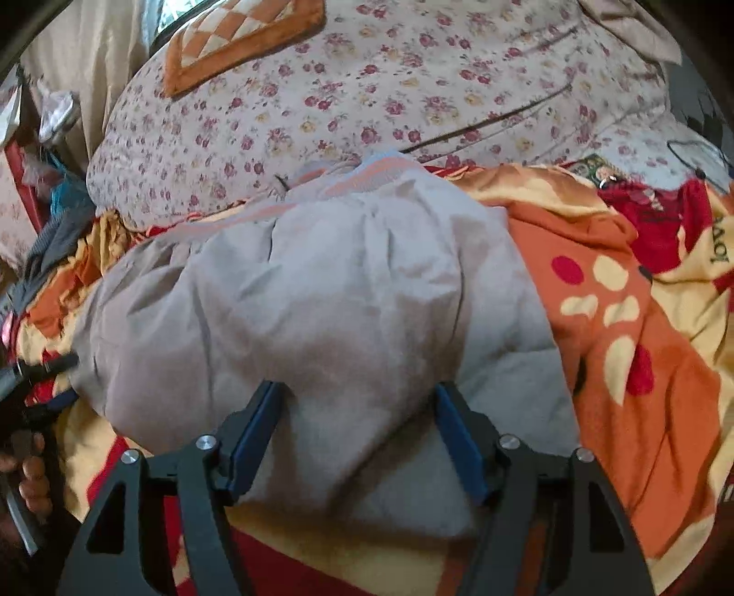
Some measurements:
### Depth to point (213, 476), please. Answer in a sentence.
Point (213, 476) is at a depth of 2.4 inches.

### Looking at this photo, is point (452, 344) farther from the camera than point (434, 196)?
Nope.

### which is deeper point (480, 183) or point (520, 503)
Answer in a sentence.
Between point (480, 183) and point (520, 503), the greater distance from the camera belongs to point (480, 183).

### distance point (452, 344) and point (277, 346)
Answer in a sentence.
The 3D distance between point (452, 344) and point (277, 346) comes to 3.0 inches.

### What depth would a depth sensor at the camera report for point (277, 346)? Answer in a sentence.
The camera sees point (277, 346) at a depth of 4.6 inches.

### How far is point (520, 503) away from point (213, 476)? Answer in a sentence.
distance from point (520, 503) to point (213, 476) is roughly 3.2 inches

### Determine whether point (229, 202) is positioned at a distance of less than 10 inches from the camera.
Nope.

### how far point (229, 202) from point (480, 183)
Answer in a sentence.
The direct distance between point (229, 202) and point (480, 183) works out to 16.8 inches.

